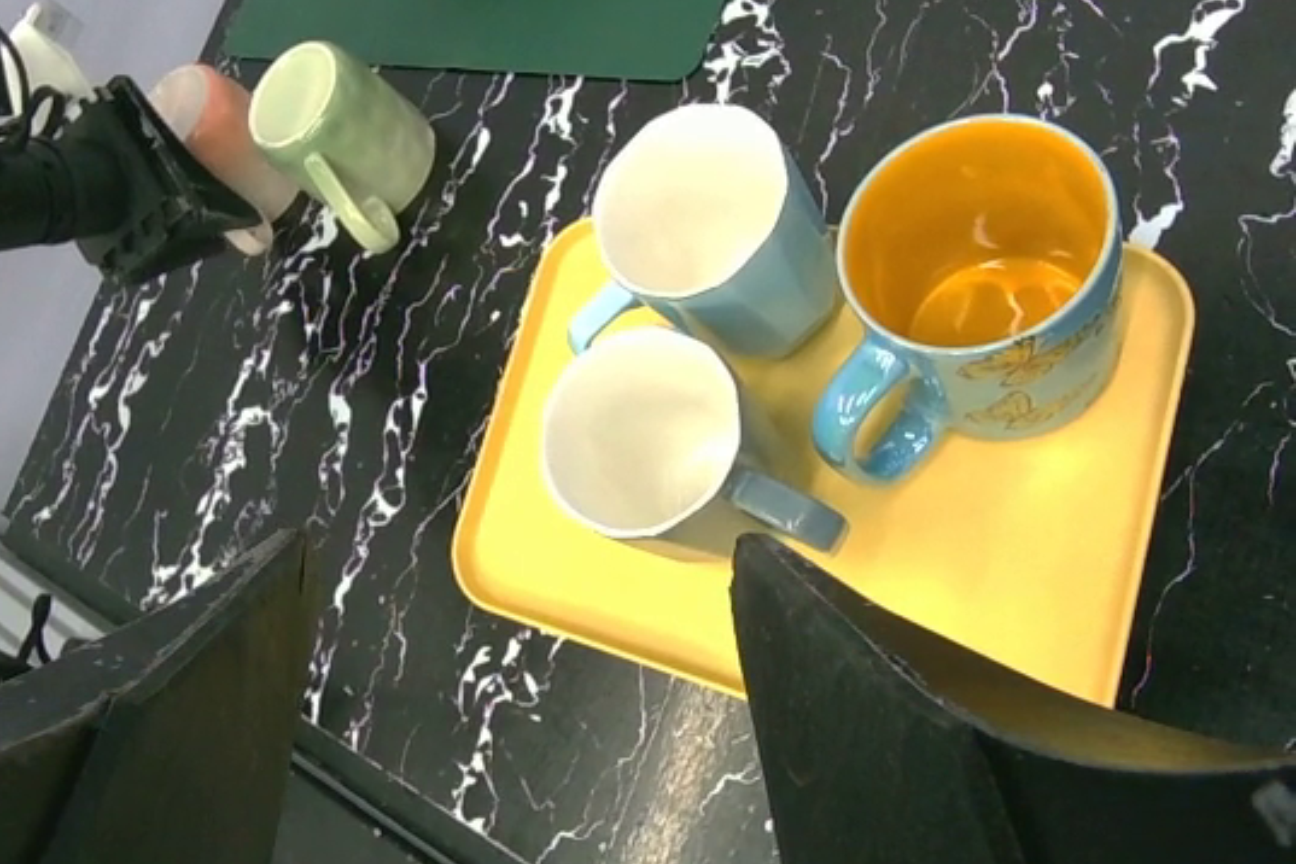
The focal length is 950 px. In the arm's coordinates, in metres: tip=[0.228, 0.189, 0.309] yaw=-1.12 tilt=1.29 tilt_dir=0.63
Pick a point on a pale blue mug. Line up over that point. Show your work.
Pale blue mug: pixel (708, 223)
Where the gripper would land: (908, 700)
Gap right in the picture ~ -0.026 m
Gap up in the picture ~ 0.169 m
Picture right, in the arm's axes = (cos(yaw), sin(yaw)) = (cos(-1.12), sin(-1.12)) = (0.436, -0.900)
Picture up, in the arm's axes = (-sin(yaw), cos(yaw)) = (0.900, 0.436)
Move = gap right * picture right + gap up * picture up = -0.026 * (0.436, -0.900) + 0.169 * (0.900, 0.436) = (0.141, 0.097) m
Target = tip + move = (0.228, 0.189) + (0.141, 0.097) = (0.369, 0.286) m
Length of the move = sqrt(0.141**2 + 0.097**2) = 0.171 m
Already lined up (within 0.02 m)? 0.171 >= 0.02, so no
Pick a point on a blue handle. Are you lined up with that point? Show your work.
Blue handle: pixel (783, 508)
Where the gripper would land: (908, 700)
Gap right in the picture ~ -0.012 m
Gap up in the picture ~ 0.057 m
Picture right, in the arm's axes = (cos(yaw), sin(yaw)) = (cos(-1.12), sin(-1.12)) = (0.436, -0.900)
Picture up, in the arm's axes = (-sin(yaw), cos(yaw)) = (0.900, 0.436)
Move = gap right * picture right + gap up * picture up = -0.012 * (0.436, -0.900) + 0.057 * (0.900, 0.436) = (0.046, 0.036) m
Target = tip + move = (0.228, 0.189) + (0.046, 0.036) = (0.274, 0.225) m
Length of the move = sqrt(0.046**2 + 0.036**2) = 0.058 m
Lined up (within 0.02 m)? 0.058 >= 0.02, so no
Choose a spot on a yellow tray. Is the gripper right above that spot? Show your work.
Yellow tray: pixel (1010, 544)
Where the gripper would land: (908, 700)
Gap right in the picture ~ 0.048 m
Gap up in the picture ~ 0.057 m
Picture right, in the arm's axes = (cos(yaw), sin(yaw)) = (cos(-1.12), sin(-1.12)) = (0.436, -0.900)
Picture up, in the arm's axes = (-sin(yaw), cos(yaw)) = (0.900, 0.436)
Move = gap right * picture right + gap up * picture up = 0.048 * (0.436, -0.900) + 0.057 * (0.900, 0.436) = (0.072, -0.018) m
Target = tip + move = (0.228, 0.189) + (0.072, -0.018) = (0.300, 0.171) m
Length of the move = sqrt(0.072**2 + (-0.018)**2) = 0.074 m
Lined up (within 0.02 m)? 0.074 >= 0.02, so no
